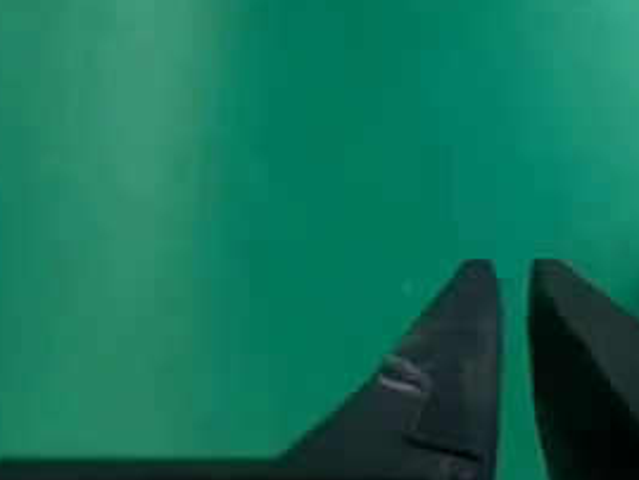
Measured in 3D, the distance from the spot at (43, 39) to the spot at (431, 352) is 33.4 centimeters.
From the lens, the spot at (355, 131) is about 36.0 centimeters away.
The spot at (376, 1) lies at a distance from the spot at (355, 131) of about 9.0 centimeters.
